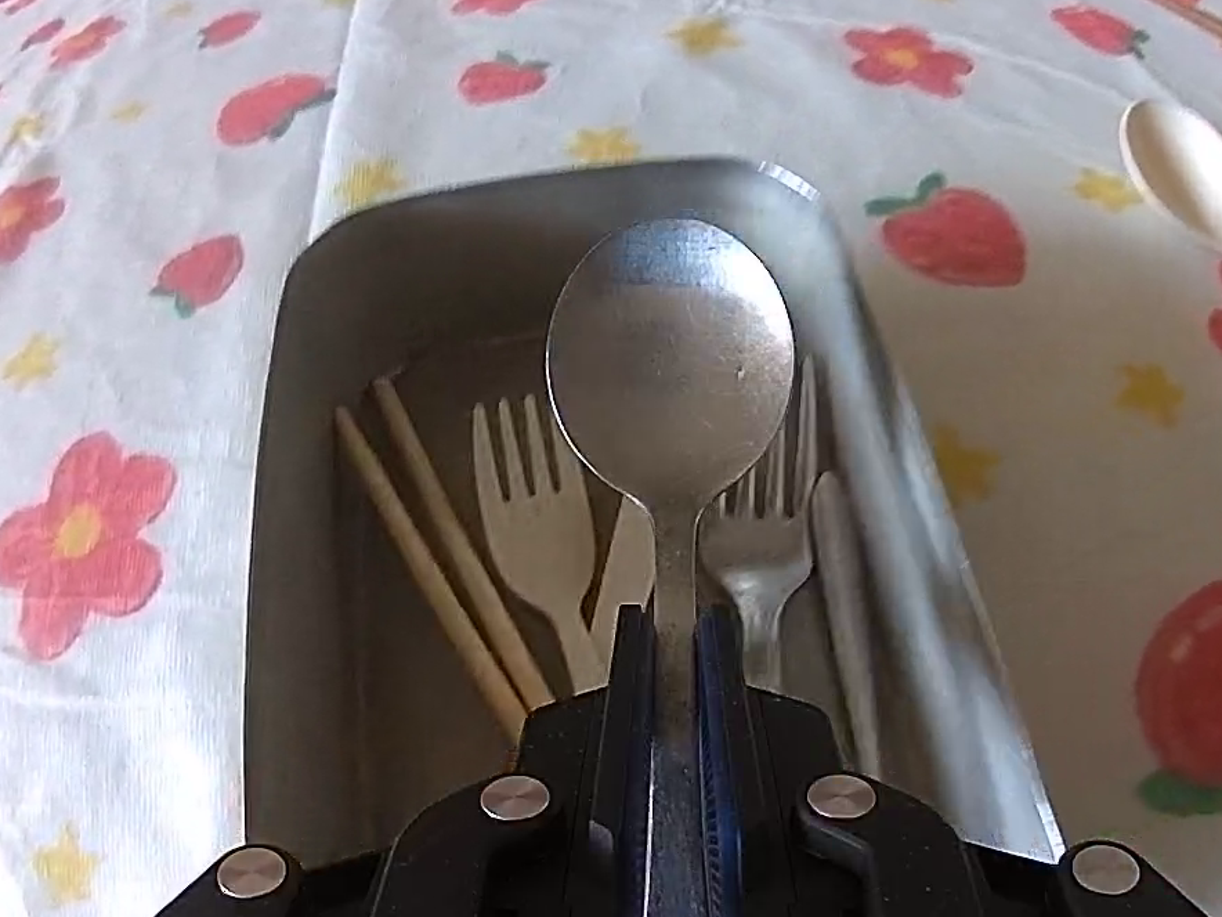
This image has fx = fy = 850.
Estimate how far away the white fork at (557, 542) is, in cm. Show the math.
Actual size ≈ 2.3 cm
Opposite edges: (492, 555), (594, 535)
Size in pixels = √((594 − 492)² + (555 − 535)²) = 104 px
Depth = focal length × actual size / size in pixels = 850 × 2.3 / 104 = 18.8 cm
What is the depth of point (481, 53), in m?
0.320
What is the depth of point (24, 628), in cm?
17.7
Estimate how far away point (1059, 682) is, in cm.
17.5
